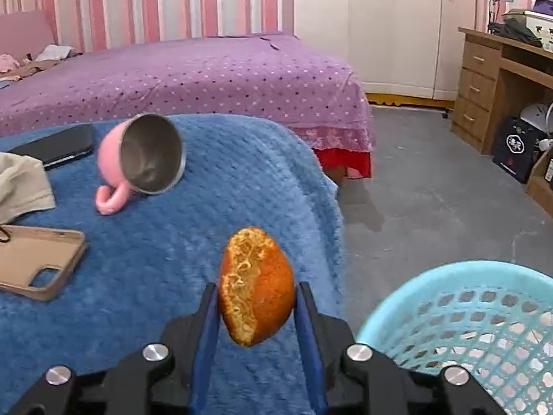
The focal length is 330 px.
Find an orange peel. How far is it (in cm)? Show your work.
Pixel: (257, 285)
Edges: (218, 287), (294, 287)
Apparent span = 294 − 218 = 76 px
Real span ≈ 2.7 cm
Distance = focal length × real span / apparent span = 330 × 2.7 / 76 = 11.7 cm
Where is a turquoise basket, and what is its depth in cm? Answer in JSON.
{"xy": [520, 282], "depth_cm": 20.4}
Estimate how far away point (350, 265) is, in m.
0.944
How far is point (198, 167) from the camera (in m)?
0.348
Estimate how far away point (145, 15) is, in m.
2.474
